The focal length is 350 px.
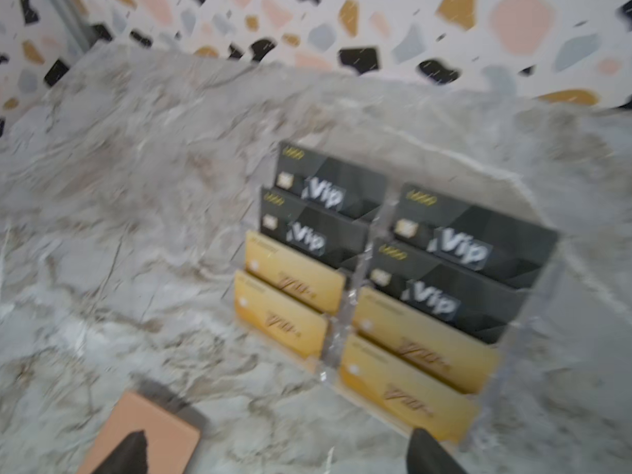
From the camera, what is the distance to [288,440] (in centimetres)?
25.1

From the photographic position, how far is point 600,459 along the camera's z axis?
0.234m

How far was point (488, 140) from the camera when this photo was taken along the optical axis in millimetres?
383

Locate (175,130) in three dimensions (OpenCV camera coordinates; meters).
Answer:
(-0.189, -0.132, 0.451)

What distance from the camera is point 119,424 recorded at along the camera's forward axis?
25.3 cm

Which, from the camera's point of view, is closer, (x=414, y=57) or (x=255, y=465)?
(x=255, y=465)

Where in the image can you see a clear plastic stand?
(347, 293)

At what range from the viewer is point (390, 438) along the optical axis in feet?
0.814

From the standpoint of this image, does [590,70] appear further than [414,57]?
No

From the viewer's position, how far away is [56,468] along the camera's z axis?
0.823 ft

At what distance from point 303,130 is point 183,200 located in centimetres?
16.2

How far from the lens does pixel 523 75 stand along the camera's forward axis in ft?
1.349

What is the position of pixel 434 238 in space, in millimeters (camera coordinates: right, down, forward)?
(71, 1, 221)

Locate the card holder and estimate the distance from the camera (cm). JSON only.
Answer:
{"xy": [159, 438], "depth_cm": 24.5}

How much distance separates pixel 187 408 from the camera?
268 mm

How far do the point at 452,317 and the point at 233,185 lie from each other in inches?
10.41

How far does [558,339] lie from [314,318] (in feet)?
0.595

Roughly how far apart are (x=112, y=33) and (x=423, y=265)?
674 millimetres

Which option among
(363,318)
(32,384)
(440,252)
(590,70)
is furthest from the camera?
(590,70)
